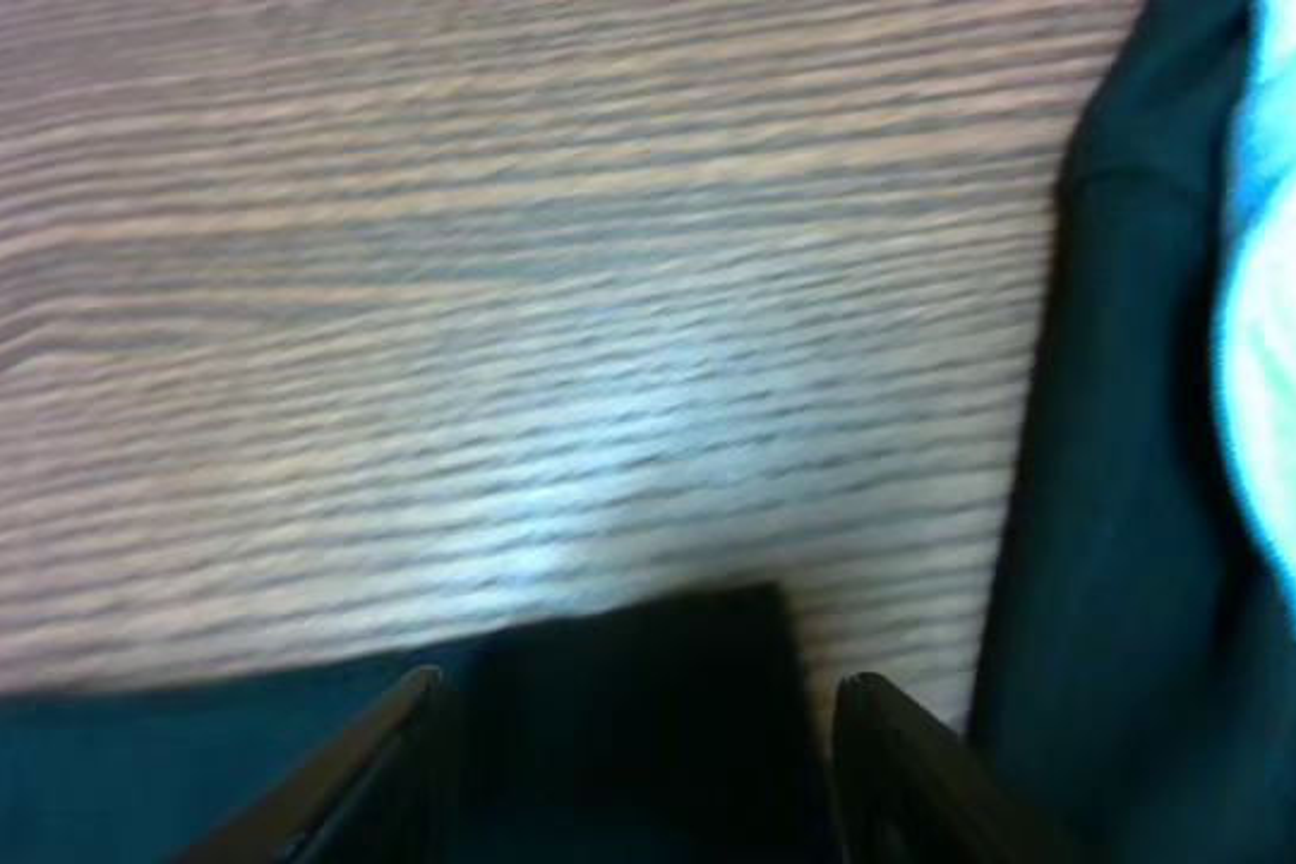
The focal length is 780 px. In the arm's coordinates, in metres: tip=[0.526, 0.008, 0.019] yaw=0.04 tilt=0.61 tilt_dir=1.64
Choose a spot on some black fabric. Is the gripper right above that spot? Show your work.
Black fabric: at (642, 759)
Spot straight below the gripper: (646, 684)
Offset right in the image ≈ 0.000 m
Offset up in the image ≈ -0.011 m
Image right, in the arm's axes = (cos(yaw), sin(yaw)) = (cos(0.04), sin(0.04)) = (0.999, 0.040)
Image up, in the arm's axes = (-sin(yaw), cos(yaw)) = (-0.040, 0.999)
Move = offset right × image right + offset up × image up = 0.000 × (0.999, 0.040) + (-0.011) × (-0.040, 0.999) = (0.000, -0.011) m
New position = tip + move = (0.526, 0.008) + (0.000, -0.011) = (0.526, -0.003) m
Distance to move = √(0.000² + (-0.011)²) = 0.011 m
Lined up (within 0.02 m)? 0.011 < 0.02, so yes
